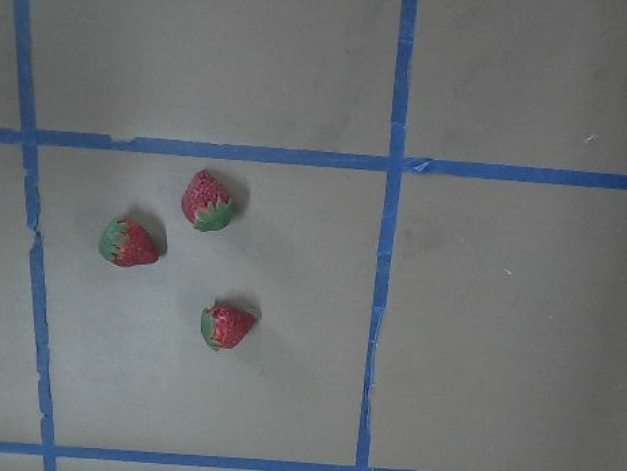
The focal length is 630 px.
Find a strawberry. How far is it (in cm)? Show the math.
Position in the image: (208, 208)
Opposite edges: (188, 186), (226, 224)
Apparent span = sqrt((226 - 188)^2 + (224 - 186)^2) = 54 px
Real span: about 3.4 cm
Distance from the camera = focal length * real span / apparent span = 630 * 3.4 / 54 = 39.7 cm
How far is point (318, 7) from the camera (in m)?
0.39
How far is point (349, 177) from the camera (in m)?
0.42
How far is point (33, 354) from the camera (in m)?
0.46
